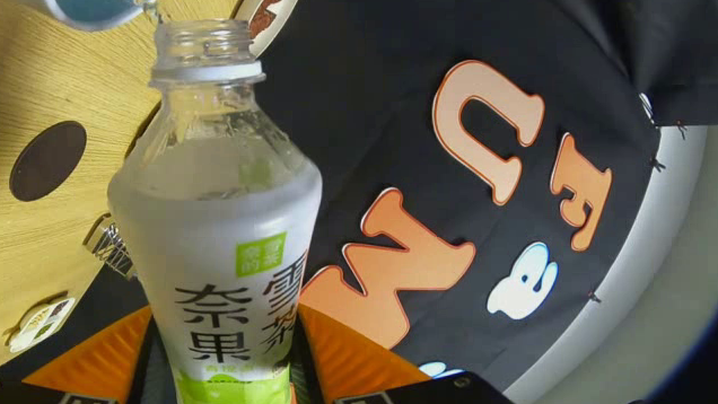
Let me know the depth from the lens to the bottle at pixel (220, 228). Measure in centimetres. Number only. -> 8
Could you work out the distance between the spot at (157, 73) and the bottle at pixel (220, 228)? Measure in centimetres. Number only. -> 5
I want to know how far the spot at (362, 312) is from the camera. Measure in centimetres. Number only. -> 78
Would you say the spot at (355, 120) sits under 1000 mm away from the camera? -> Yes.
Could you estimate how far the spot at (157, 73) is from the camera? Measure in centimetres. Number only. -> 7
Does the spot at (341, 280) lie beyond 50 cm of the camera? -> Yes.
